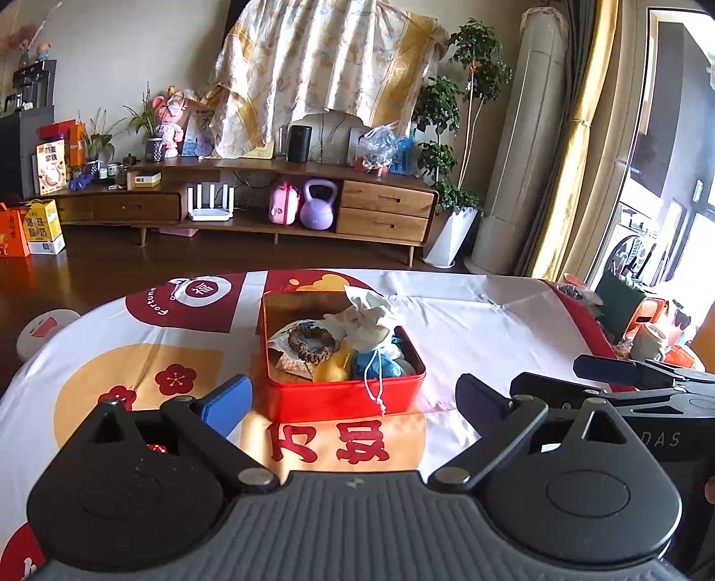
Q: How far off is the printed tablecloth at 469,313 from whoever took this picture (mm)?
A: I'd say 628 mm.
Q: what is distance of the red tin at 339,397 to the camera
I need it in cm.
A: 34.6 cm, roughly.
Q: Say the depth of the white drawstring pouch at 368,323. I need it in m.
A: Looks like 0.405 m.
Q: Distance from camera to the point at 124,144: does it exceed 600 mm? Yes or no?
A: Yes
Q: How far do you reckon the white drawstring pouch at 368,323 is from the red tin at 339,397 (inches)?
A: Roughly 4.0 in.
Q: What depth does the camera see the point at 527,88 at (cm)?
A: 142.1 cm, roughly.
